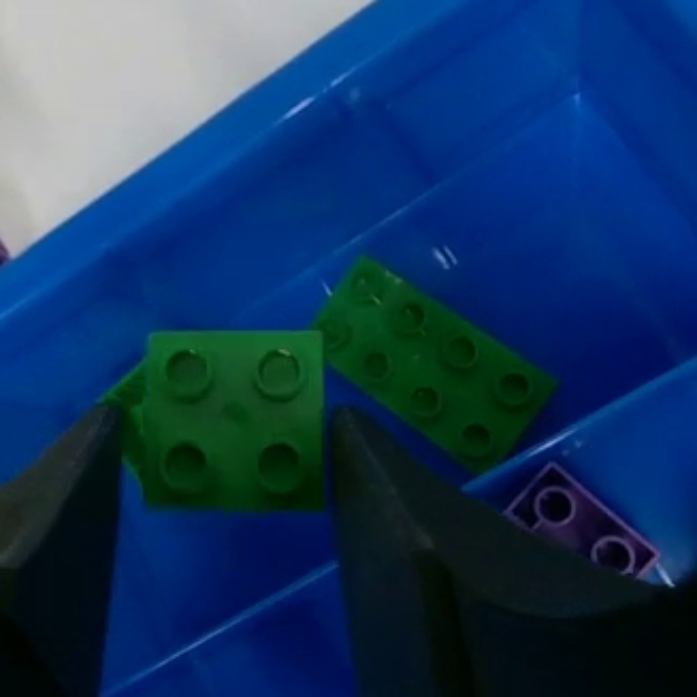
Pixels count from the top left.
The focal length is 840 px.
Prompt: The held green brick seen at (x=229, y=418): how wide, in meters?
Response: 0.030

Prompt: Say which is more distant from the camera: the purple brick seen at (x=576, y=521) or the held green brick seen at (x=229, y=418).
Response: purple brick

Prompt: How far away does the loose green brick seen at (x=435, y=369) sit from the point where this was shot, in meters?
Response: 0.221

